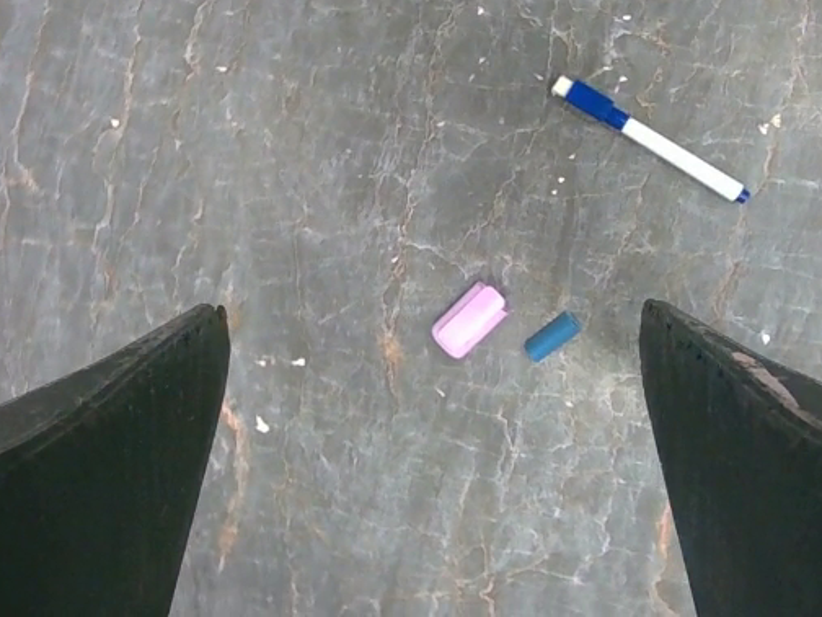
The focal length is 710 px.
In order to align with the pen at pixel (584, 98), should the arm translate left or right?
right
Which way must you shift to be aligned with the lilac cap at pixel (473, 315): left or right?
right
What is the depth gap between the gripper fingertips and the pen at pixel (584, 98), along the approach direction only?
19.7 cm
What's the forward offset of the lilac cap at pixel (473, 315) from the fingertips along the tool axis?
12.1 cm
